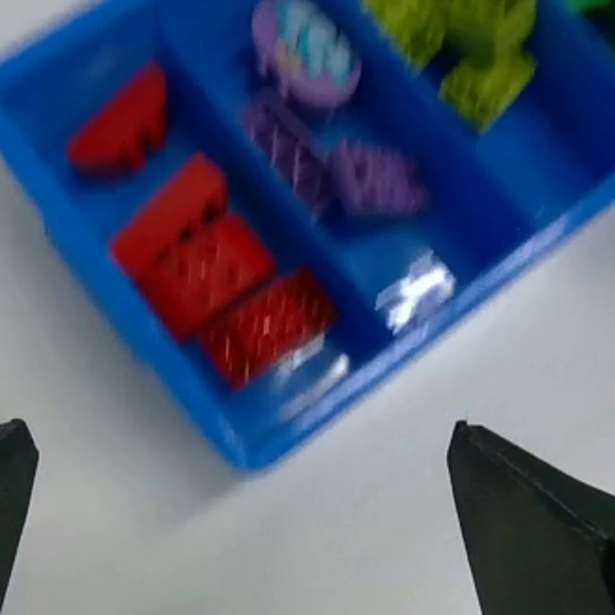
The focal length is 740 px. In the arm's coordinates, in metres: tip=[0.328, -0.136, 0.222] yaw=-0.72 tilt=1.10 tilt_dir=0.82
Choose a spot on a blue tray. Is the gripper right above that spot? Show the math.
Blue tray: pixel (584, 133)
Going straight down, the gripper lands at: (234, 475)
Gap right in the picture ≈ 0.184 m
Gap up in the picture ≈ 0.177 m
Picture right, in the arm's axes = (cos(yaw), sin(yaw)) = (cos(-0.72), sin(-0.72)) = (0.752, -0.659)
Picture up, in the arm's axes = (-sin(yaw), cos(yaw)) = (0.659, 0.752)
Move = gap right × picture right + gap up × picture up = 0.184 × (0.752, -0.659) + 0.177 × (0.659, 0.752) = (0.255, 0.012) m
New position = tip + move = (0.328, -0.136) + (0.255, 0.012) = (0.583, -0.124) m
Length of the move = √(0.255² + 0.012²) = 0.255 m
Lined up (within 0.02 m)? 0.255 ≥ 0.02, so no
